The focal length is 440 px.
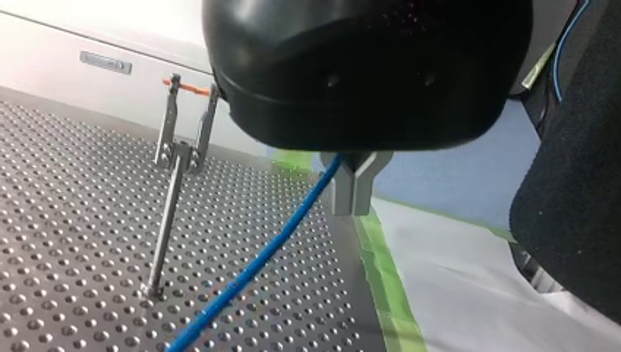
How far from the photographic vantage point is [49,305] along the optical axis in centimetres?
30.6

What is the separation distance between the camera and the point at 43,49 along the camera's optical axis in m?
1.039

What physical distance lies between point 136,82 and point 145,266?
0.837 meters

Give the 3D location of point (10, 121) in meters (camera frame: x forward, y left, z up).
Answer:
(0.554, 0.378, 0.086)

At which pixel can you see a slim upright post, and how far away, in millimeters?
[167, 210], 324 millimeters

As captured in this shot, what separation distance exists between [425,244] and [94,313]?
17.43 inches

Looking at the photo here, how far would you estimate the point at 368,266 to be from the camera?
1.648 ft

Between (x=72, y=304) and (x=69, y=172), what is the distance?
0.719ft

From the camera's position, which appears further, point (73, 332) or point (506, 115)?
point (506, 115)

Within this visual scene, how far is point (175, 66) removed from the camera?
3.582 feet

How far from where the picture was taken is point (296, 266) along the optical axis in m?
0.454

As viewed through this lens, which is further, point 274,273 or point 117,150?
point 117,150

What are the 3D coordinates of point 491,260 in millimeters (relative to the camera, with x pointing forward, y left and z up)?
(700, -276, -110)

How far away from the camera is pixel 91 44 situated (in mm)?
1052

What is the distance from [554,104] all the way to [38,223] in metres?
1.095

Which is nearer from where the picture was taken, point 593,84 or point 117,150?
point 117,150

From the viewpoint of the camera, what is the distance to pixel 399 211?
28.05 inches

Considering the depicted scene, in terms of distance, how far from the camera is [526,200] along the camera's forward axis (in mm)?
780
